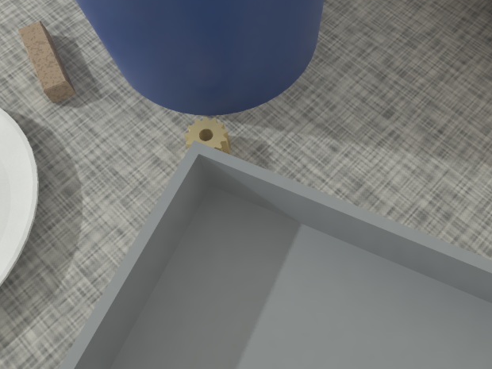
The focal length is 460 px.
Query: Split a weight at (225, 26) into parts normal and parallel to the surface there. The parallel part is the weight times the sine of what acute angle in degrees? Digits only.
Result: 87
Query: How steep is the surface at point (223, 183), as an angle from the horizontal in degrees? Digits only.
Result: 90
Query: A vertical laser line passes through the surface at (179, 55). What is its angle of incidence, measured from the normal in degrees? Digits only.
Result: 87
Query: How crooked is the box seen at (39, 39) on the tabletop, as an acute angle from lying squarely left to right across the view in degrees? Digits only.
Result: 63
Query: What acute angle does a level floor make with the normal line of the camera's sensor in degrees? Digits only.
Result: 66
